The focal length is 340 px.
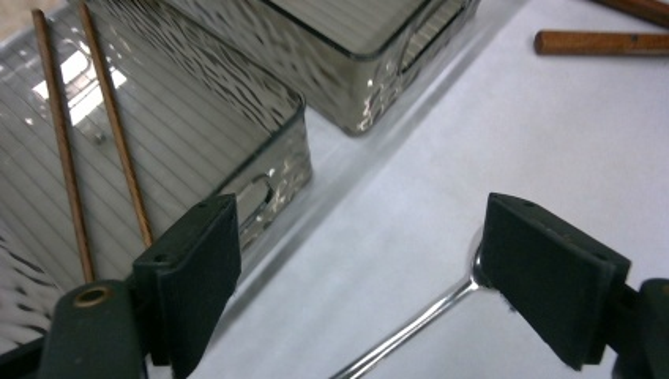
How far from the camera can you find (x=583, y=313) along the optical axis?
69mm

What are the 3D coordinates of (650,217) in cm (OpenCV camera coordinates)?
(19.0, 1.6, 20.4)

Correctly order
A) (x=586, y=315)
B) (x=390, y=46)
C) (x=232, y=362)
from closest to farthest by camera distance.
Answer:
(x=586, y=315)
(x=390, y=46)
(x=232, y=362)

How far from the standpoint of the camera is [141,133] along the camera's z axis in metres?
0.230

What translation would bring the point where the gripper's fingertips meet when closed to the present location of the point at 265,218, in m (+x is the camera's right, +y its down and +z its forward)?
(-0.048, 0.009, 0.080)

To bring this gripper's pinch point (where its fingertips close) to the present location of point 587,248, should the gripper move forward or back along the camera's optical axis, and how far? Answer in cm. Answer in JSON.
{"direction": "back", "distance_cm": 4.5}

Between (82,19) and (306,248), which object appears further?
(82,19)

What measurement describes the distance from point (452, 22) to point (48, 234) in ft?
0.943

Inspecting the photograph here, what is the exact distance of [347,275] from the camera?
0.646 feet

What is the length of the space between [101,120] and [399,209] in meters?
0.211

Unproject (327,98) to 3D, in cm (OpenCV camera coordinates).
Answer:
(-0.4, -5.5, 20.6)

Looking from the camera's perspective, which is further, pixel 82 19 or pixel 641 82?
pixel 82 19

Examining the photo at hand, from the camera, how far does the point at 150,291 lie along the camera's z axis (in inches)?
2.53

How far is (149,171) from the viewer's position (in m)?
0.220

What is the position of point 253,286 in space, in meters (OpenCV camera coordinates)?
(-0.047, 0.055, 0.196)

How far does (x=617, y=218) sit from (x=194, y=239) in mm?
240

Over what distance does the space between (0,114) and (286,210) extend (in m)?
0.217

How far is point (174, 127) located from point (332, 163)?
11.0cm

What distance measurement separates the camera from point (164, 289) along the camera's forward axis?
63mm

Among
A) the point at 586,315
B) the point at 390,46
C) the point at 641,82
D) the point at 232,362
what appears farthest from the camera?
the point at 641,82

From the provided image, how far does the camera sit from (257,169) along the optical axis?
5.84 inches

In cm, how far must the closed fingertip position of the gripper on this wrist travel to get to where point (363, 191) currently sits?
10.2

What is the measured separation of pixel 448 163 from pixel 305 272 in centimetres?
11.4

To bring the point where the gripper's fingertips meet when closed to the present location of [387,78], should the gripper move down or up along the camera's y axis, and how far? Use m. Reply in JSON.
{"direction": "up", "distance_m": 0.070}

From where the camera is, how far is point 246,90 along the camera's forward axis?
191 millimetres

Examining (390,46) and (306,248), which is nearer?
(390,46)

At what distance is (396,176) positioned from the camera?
0.717ft
